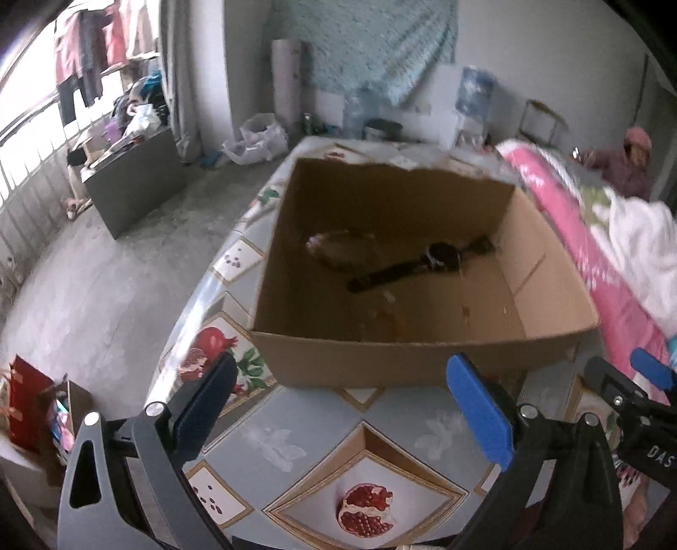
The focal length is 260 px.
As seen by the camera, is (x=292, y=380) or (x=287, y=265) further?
(x=287, y=265)

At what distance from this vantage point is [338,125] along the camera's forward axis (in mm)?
1791

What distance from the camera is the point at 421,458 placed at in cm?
18.9

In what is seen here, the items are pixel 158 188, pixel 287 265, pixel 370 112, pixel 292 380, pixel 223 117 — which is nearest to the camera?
pixel 292 380

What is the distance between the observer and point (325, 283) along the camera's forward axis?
305mm

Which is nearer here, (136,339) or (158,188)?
(136,339)

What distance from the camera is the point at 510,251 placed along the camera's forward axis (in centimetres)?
30.8

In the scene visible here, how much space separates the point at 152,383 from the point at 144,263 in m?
0.986

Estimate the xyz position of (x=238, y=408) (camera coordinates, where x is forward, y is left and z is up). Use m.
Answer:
(0.213, 0.094, -0.117)

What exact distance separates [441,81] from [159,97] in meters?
1.962

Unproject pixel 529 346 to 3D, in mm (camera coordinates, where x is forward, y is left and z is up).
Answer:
(153, -144, -46)

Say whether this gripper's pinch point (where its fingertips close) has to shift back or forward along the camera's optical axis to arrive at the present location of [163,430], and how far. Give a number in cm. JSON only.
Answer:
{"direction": "back", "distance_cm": 7.4}

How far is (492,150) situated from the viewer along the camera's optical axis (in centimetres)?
60.0

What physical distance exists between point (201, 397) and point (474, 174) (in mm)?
657

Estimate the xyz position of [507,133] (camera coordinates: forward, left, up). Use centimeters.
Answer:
(149.1, -134.2, 120.5)

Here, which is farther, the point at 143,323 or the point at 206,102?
the point at 206,102

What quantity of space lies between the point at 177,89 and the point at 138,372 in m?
1.583

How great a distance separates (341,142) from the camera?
574 mm

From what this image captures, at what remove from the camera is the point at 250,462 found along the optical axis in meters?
0.183

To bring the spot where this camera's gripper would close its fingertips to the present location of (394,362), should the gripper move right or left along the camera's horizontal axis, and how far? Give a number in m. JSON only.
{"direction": "right", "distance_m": 0.037}

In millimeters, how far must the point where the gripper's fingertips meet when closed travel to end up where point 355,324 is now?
143

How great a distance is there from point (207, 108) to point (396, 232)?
1669mm

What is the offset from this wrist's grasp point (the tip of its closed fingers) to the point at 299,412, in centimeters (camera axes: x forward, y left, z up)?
(8.5, 3.6, -8.1)

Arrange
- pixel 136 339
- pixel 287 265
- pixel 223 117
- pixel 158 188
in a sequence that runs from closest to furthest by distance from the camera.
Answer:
pixel 287 265, pixel 136 339, pixel 158 188, pixel 223 117

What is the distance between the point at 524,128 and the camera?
139.5 centimetres

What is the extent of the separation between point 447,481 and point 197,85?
197.9 cm

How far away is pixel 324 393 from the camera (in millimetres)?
228
